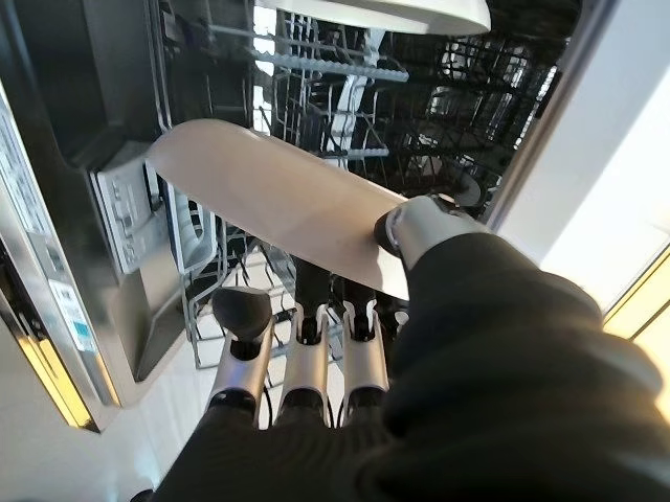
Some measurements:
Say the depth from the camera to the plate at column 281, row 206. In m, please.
0.136
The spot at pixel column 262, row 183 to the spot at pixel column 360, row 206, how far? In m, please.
0.043
